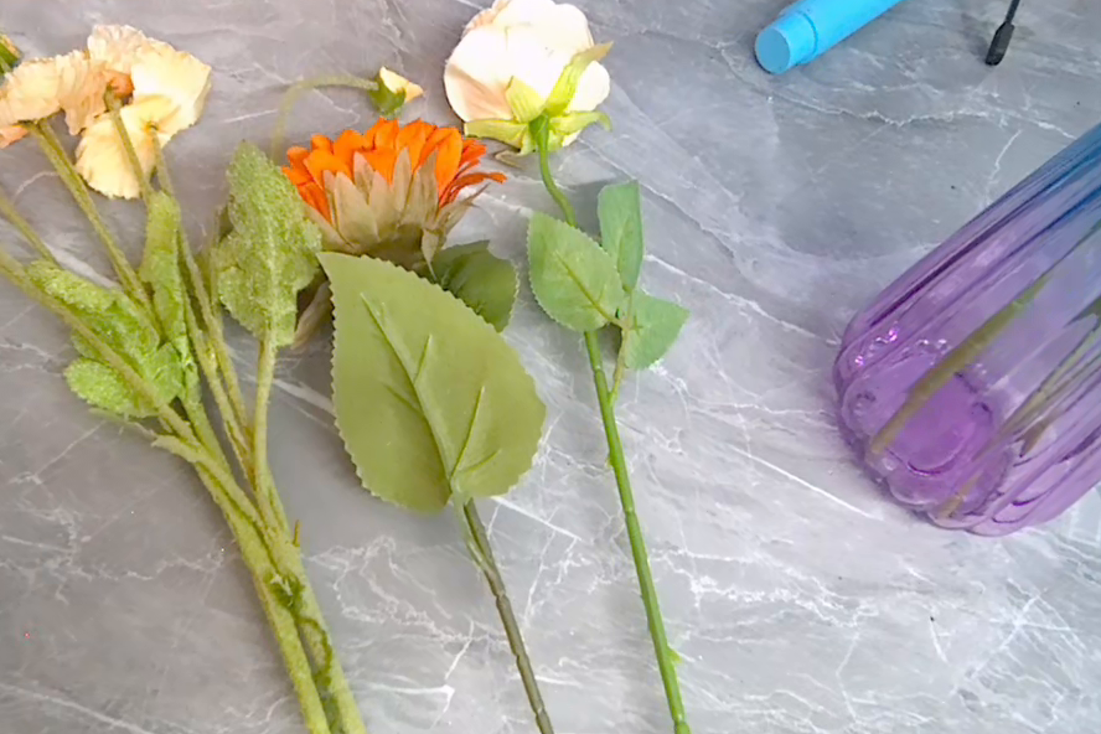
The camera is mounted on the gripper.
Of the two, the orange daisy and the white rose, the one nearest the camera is the orange daisy.
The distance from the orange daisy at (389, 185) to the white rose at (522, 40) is 11.8 centimeters.
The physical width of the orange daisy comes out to 6.3 centimeters.
